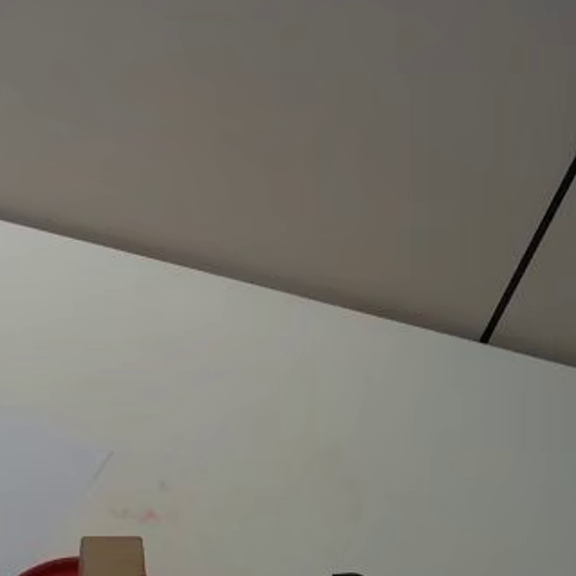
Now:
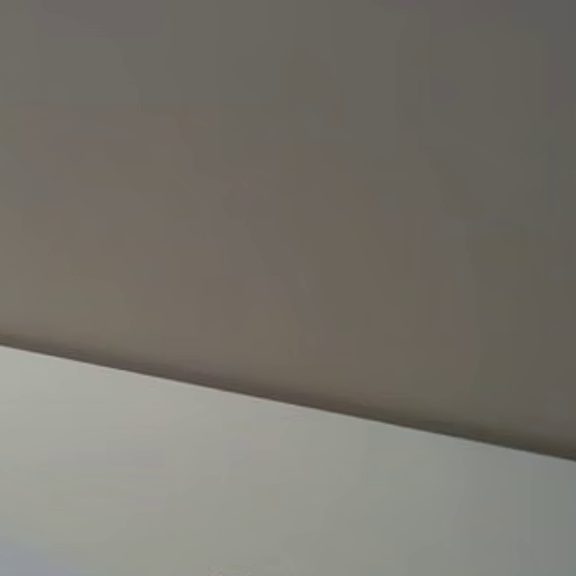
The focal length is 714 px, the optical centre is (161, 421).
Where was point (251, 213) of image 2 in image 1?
[166, 66]
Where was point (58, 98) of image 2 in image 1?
out of view
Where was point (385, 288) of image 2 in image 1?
[291, 153]
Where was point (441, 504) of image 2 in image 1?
[327, 366]
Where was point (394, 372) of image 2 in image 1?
[298, 243]
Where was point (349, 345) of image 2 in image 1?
[256, 213]
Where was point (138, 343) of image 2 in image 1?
[54, 202]
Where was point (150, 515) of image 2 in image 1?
[47, 355]
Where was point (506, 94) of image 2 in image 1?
out of view
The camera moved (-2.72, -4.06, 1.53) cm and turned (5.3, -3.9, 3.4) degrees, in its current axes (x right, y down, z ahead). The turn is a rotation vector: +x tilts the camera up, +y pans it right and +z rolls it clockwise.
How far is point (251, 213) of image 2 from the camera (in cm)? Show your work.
Same point in image 1: (166, 66)
Lens distortion: small
Without the rotation = (166, 66) rotated by (-5.3, 3.9, -3.4) degrees = (195, 143)
Parallax in y = 143 - 213 = -70 px
Pixels from centre = 143 - 421 = -278 px
Depth = (focal length · move down - pixels from centre · move ahead) / parallax = (714 · (-4.06) - (-278) · 1.53) / (-70) = (-2898.84 - (-425.34)) / (-70) = -2473.5 / (-70) = 35.3 cm
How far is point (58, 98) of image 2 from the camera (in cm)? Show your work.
Same point in image 1: out of view, so can't triangulate
Depth ≈ 33.9 cm
